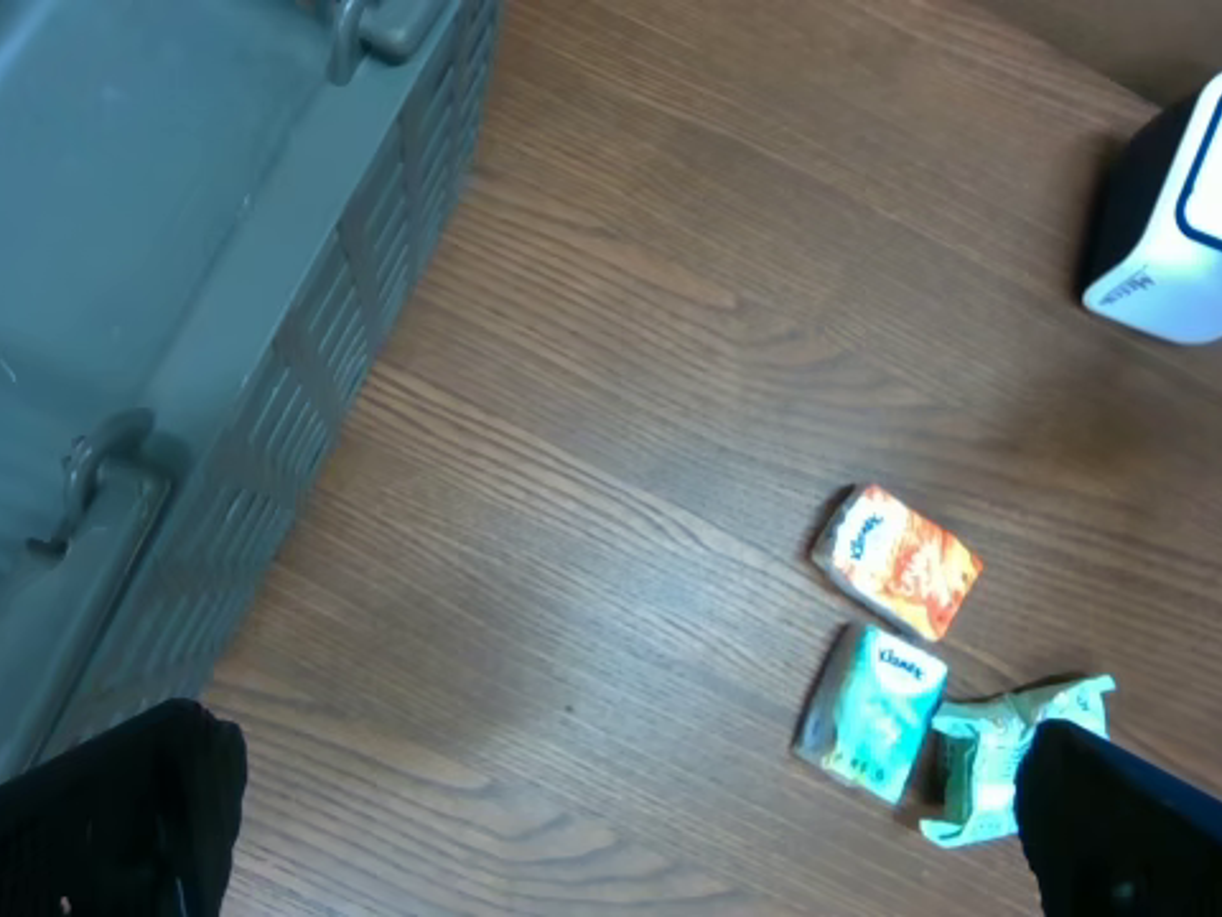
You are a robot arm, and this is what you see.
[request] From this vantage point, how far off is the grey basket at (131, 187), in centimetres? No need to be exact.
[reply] approximately 39 centimetres
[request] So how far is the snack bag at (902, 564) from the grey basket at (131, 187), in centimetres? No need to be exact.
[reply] approximately 42 centimetres
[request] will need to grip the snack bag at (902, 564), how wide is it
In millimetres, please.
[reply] approximately 53 millimetres
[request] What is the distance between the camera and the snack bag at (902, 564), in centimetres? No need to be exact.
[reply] approximately 42 centimetres
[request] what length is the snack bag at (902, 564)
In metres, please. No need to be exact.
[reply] approximately 0.08 metres
